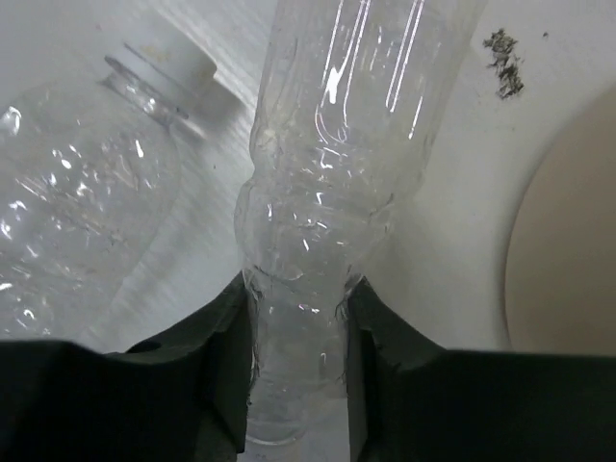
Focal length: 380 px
is the camera less than 10cm away from the surface at (x=470, y=288)
True or false?
false

What's the range from the camera to the surface at (x=443, y=20), in cm?
16.1cm

What's the camera's distance to the surface at (x=154, y=64), in cm?
12.1cm

